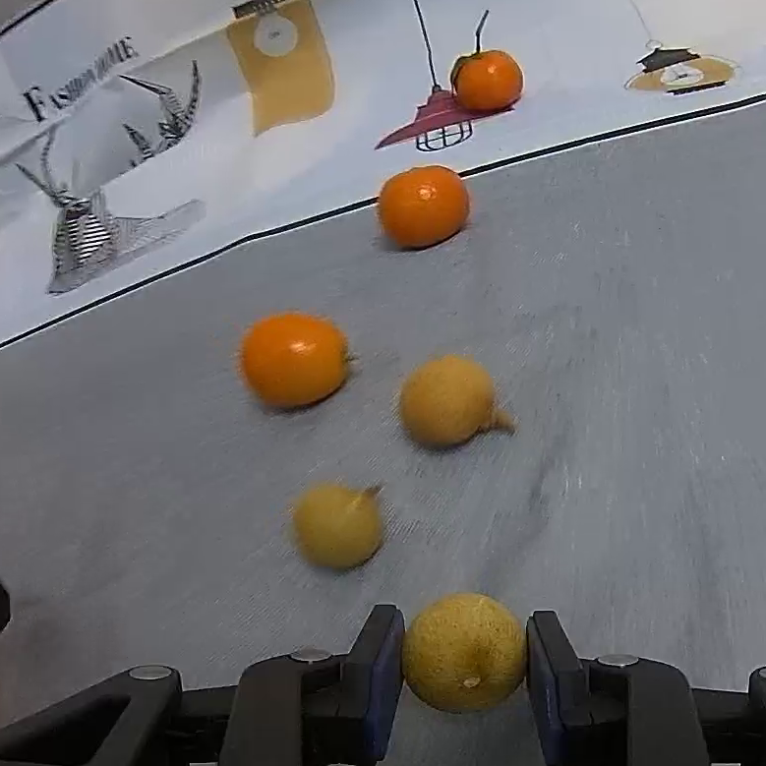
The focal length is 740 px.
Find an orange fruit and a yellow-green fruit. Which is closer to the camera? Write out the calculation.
Orange fruit: pixel (290, 357), depth ~ 26.2 cm
Yellow-green fruit: pixel (465, 658), depth ~ 12.8 cm
Compare the depths: 12.8 < 26.2
Answer: yellow-green fruit
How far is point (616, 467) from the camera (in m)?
0.212
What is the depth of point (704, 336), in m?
0.234
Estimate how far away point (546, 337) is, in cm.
25.6
